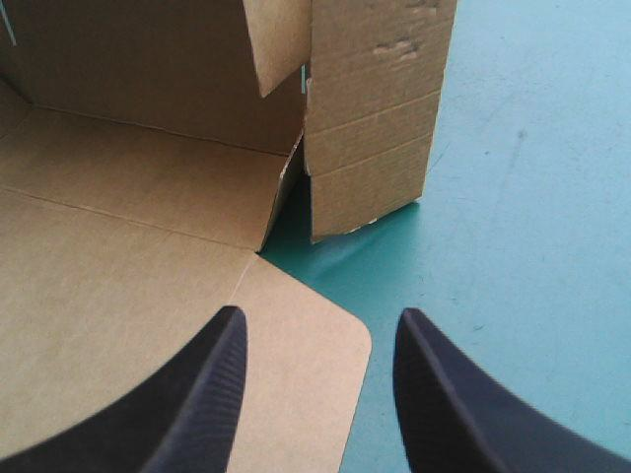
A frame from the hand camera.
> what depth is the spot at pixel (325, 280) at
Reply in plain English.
Around 0.327 m.
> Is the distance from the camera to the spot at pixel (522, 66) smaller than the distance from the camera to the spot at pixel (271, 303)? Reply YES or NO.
NO
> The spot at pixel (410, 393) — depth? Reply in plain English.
It's roughly 0.103 m from the lens.
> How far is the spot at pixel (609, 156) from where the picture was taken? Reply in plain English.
Looks like 0.387 m.
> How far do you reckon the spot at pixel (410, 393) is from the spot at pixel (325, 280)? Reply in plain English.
approx 0.224 m
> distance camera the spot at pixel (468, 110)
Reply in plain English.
0.429 m or so.
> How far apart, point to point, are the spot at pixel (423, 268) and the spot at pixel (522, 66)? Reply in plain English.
About 0.253 m, straight-line.
